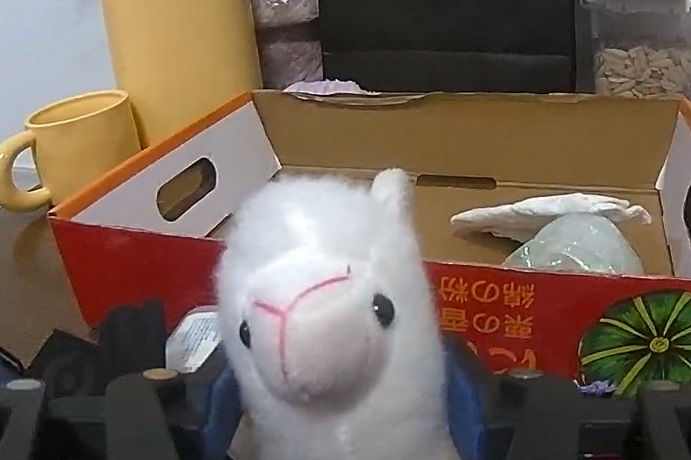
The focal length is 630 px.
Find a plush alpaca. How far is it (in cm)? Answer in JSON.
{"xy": [331, 338], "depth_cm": 10.2}
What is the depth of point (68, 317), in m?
0.344
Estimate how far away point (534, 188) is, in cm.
43.4
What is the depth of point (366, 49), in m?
0.626
